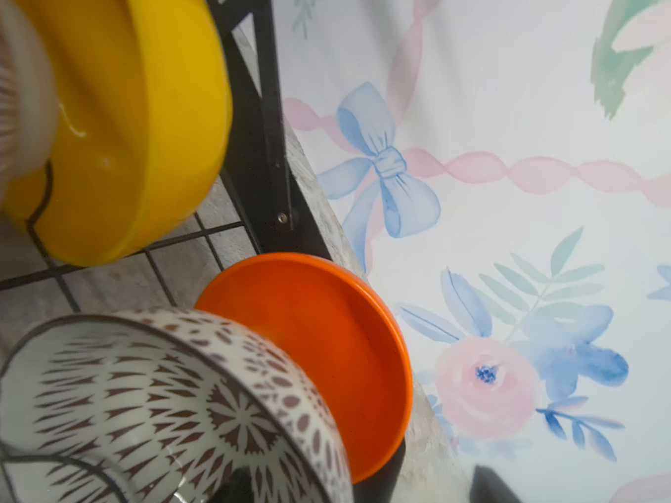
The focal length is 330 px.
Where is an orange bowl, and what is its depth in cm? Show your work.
Position in the image: (293, 297)
Opposite edges: (248, 258), (404, 432)
Size in the image = √((404 − 248)² + (432 − 258)²) = 234 px
True size ≈ 10.0 cm
Distance from the camera = focal length × true size ÷ size in the image = 330 × 10.0 ÷ 234 = 14.1 cm
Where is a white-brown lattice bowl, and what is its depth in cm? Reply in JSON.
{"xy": [161, 394], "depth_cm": 13.2}
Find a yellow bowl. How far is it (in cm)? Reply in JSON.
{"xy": [152, 93], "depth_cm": 8.4}
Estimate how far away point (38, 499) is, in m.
0.111
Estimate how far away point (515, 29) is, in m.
0.261
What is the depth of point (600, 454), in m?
0.396
